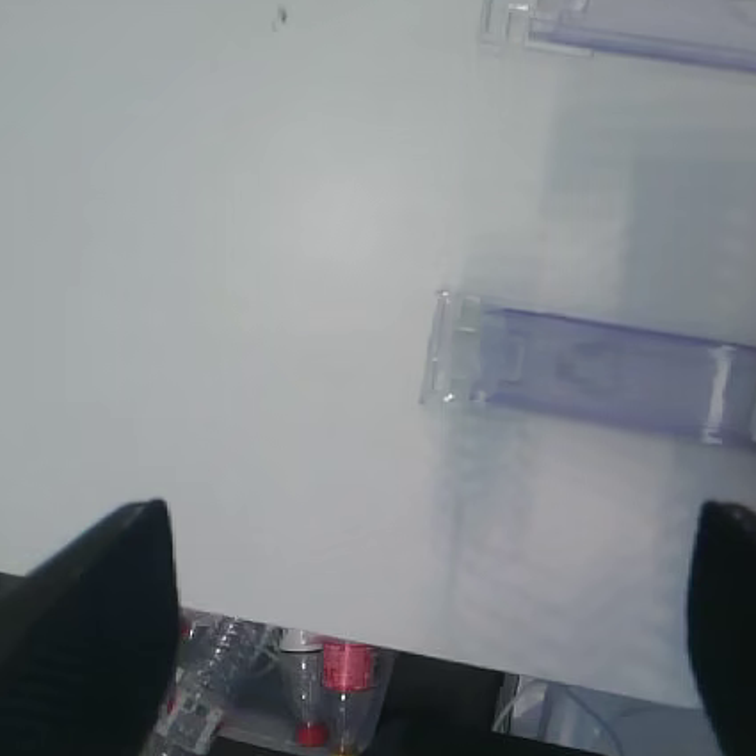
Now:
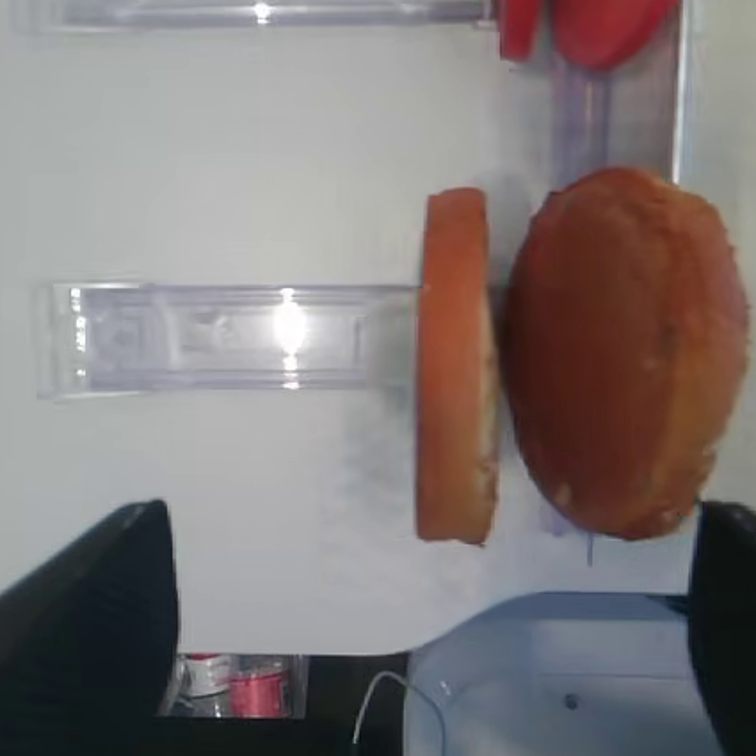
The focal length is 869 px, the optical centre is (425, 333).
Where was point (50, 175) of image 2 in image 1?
[468, 187]
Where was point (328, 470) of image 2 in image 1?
[681, 520]
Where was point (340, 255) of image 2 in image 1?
[744, 312]
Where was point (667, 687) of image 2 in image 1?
out of view
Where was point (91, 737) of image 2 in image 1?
on the gripper
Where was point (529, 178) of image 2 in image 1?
out of view
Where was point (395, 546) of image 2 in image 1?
hidden
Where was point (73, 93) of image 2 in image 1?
[509, 110]
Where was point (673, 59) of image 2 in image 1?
out of view
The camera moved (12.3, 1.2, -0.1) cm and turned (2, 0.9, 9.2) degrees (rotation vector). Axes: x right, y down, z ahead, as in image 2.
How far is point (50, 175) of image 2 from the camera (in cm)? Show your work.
Match in image 1: (468, 187)
Lens distortion: small
With the camera's turn undone = (468, 187) rotated by (-2, -0.9, -9.2) degrees = (433, 214)
Disparity in x = 433 - 50 = 383 px
Pixels from centre = 433 - 425 = 8 px
Depth = (focal length × move right - pixels from centre × move ahead) / disparity = (869 × 12.3 - 8 × (-0.1)) / 383 = (10688.7 - (-0.8)) / 383 = 10689.5 / 383 = 27.9 cm
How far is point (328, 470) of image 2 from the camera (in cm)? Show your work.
Match in image 1: (681, 520)
Lens distortion: small
With the camera's turn undone = (681, 520) rotated by (-2, -0.9, -9.2) degrees = (697, 508)
Disparity in x = 697 - 328 = 369 px
Pixels from centre = 697 - 425 = 272 px
Depth = (focal length × move right - pixels from centre × move ahead) / disparity = (869 × 12.3 - 272 × (-0.1)) / 369 = (10688.7 - (-27.2)) / 369 = 10715.9 / 369 = 29.0 cm
